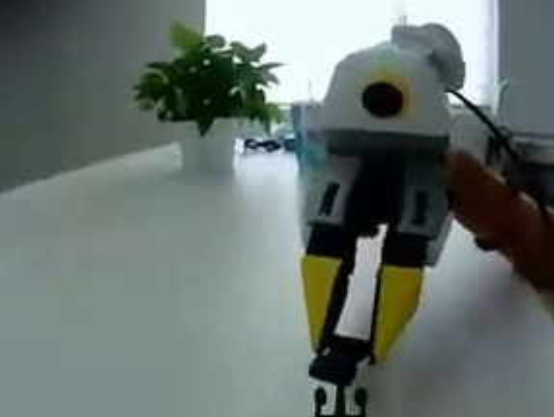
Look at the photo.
Can you measure the potted plant near x=211, y=93 to the spot at x=70, y=109 (mm)? Number only.
2475
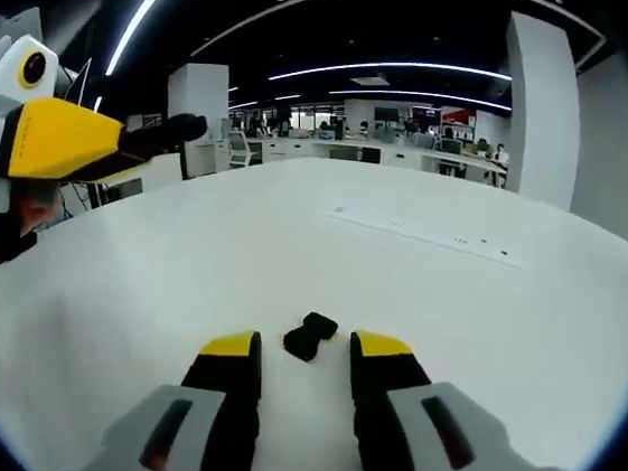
Can you measure the table near x=172, y=267 to the white power strip near x=419, y=227 (mm)? Number only.
296
